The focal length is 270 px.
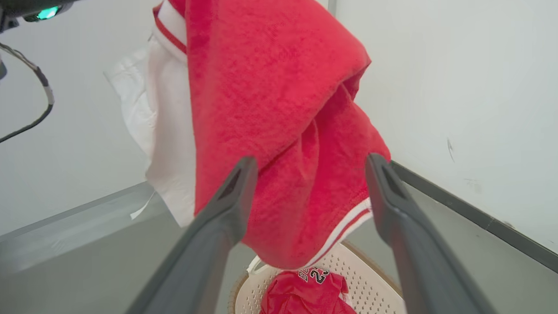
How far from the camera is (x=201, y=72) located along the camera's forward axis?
11.9 cm

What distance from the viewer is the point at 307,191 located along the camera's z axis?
0.132m

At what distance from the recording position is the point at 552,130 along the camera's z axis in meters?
0.473

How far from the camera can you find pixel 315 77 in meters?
0.116

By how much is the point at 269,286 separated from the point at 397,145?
1.769ft

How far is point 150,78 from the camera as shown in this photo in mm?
131

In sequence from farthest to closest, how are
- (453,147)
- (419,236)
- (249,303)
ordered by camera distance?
(453,147), (249,303), (419,236)

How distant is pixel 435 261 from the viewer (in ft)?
0.202

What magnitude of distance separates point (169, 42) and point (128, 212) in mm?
727

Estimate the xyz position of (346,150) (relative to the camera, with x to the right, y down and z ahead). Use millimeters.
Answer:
(36, -3, 144)

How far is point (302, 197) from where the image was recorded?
5.17 inches

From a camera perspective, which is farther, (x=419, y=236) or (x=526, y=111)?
(x=526, y=111)

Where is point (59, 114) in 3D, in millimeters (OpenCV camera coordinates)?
(-449, -86, 573)

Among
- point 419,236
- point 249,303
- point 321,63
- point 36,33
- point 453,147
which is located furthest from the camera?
point 453,147

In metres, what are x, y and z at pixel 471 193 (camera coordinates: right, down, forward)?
(0.486, 0.093, 0.654)

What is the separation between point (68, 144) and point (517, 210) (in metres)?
1.010

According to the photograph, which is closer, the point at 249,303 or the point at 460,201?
the point at 249,303

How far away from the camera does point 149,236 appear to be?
67.7 cm

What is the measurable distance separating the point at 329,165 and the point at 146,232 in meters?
0.670

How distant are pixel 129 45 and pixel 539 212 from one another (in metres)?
0.938

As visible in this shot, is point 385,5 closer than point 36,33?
No

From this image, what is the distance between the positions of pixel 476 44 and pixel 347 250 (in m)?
0.489

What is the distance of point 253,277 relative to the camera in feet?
1.449
